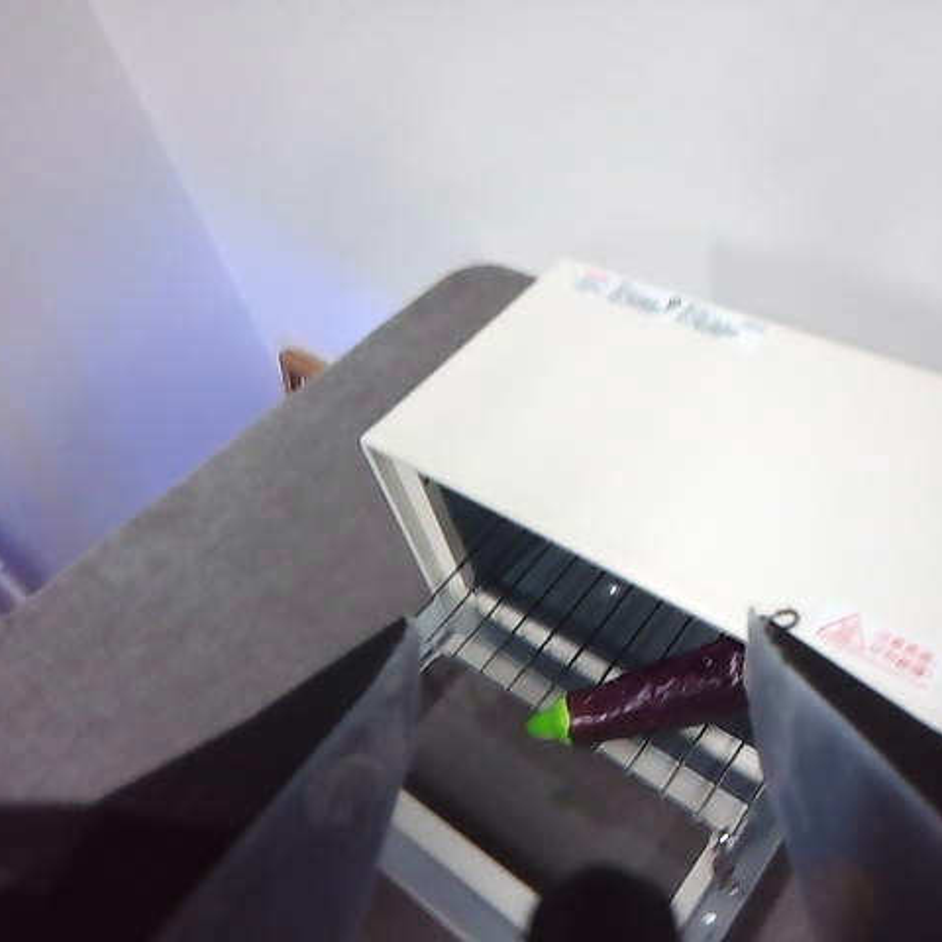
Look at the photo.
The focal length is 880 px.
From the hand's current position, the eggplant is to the right.
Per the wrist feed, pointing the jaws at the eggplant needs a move down.
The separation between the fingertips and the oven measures 36.1 cm.
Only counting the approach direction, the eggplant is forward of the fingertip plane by 29.0 cm.
